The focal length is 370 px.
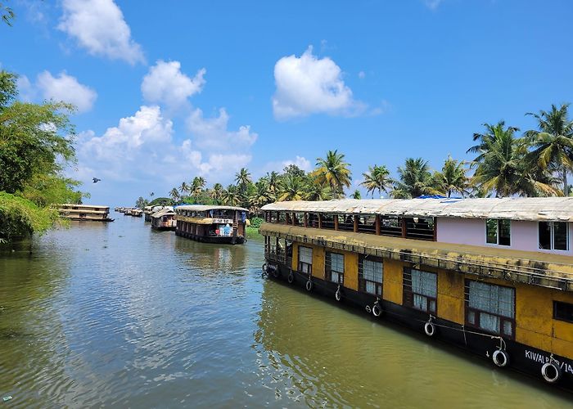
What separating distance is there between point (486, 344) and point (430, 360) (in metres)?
2.01

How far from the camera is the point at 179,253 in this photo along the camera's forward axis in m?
41.9

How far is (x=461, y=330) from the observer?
13656 millimetres

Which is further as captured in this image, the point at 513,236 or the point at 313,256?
the point at 313,256

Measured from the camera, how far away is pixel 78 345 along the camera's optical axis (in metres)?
14.3

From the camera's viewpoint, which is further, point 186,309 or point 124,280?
point 124,280

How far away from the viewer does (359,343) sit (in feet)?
50.1

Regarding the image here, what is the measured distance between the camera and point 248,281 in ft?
89.7

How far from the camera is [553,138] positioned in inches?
1042

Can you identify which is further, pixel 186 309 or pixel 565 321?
pixel 186 309

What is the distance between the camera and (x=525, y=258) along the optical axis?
11672mm

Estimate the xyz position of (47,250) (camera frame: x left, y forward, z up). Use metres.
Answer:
(25.81, 39.62, -5.00)

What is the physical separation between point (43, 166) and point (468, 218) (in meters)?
27.2

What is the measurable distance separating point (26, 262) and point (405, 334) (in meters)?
31.6

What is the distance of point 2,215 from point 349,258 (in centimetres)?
2247

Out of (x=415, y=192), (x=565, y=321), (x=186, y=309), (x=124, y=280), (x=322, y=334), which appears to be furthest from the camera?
(x=415, y=192)

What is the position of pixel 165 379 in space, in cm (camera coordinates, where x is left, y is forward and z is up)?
(395, 1200, -572)

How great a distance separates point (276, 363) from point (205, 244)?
40.5 m

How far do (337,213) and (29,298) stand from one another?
17.9 meters

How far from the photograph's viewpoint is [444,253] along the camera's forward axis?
14031 millimetres

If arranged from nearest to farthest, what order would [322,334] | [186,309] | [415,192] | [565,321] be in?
1. [565,321]
2. [322,334]
3. [186,309]
4. [415,192]

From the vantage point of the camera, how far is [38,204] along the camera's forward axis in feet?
106

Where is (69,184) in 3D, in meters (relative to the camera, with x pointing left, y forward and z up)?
(23.02, 38.81, 2.12)
